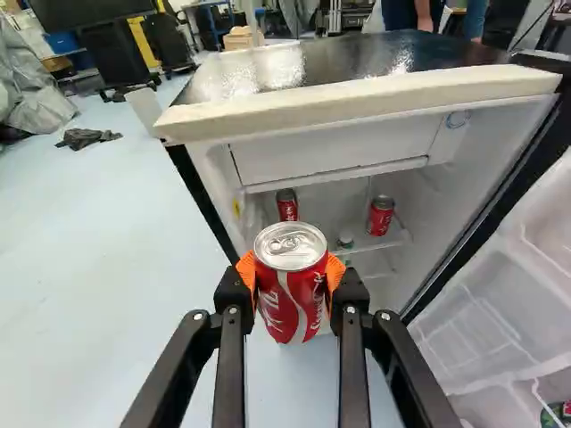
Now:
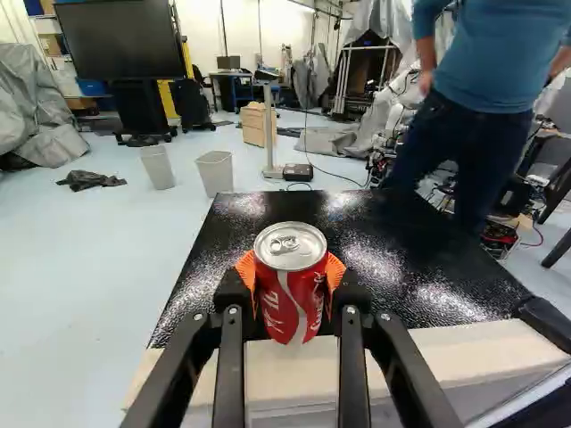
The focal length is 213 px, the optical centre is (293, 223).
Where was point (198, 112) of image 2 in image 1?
[178, 50]
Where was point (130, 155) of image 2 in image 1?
[119, 110]
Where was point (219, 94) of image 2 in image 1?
[197, 30]
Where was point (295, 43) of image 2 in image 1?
out of view
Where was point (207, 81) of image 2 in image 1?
[181, 16]
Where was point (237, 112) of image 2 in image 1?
[221, 49]
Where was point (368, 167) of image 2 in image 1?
hidden
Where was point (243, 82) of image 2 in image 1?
[221, 10]
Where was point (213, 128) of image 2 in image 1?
[197, 69]
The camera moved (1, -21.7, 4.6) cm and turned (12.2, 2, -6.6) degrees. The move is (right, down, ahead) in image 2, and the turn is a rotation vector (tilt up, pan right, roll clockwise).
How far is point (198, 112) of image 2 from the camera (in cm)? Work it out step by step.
Match in image 1: (178, 50)
Lens distortion: small
Corrected for the turn = (178, 50) rotated by (-12.2, -2, 6.6) degrees = (201, 103)
Disparity in y = 103 − 112 = -9 px, too small to triangulate
Depth by eye ≈ 420.4 cm
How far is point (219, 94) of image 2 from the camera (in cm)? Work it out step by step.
Match in image 1: (197, 30)
Lens distortion: small
Corrected for the turn = (197, 30) rotated by (-12.2, -2, 6.6) degrees = (221, 90)
Disparity in y = 90 − 94 = -4 px, too small to triangulate
Depth by eye ≈ 628.7 cm
